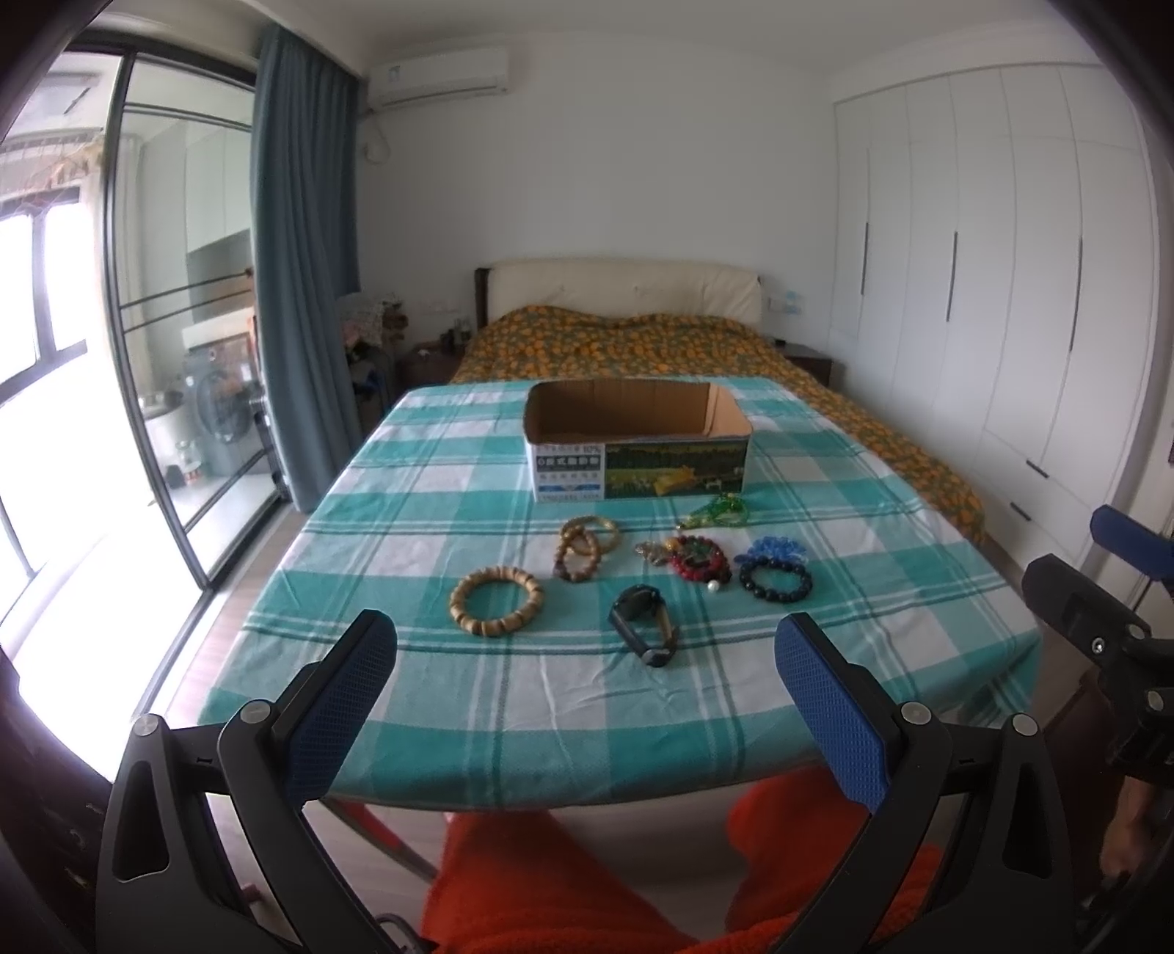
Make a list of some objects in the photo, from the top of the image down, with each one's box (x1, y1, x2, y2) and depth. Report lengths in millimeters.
1. blue curtain: [250, 26, 361, 512]; 1347 mm
2. bed: [201, 262, 1040, 810]; 332 mm
3. washing machine: [184, 335, 263, 477]; 1865 mm
4. open cardboard box: [523, 379, 752, 501]; 724 mm
5. green bracelet: [677, 493, 748, 530]; 534 mm
6. red bead bracelet: [671, 536, 732, 584]; 451 mm
7. brown bead bracelet: [449, 565, 544, 637]; 384 mm
8. black wristwatch: [608, 584, 678, 668]; 379 mm

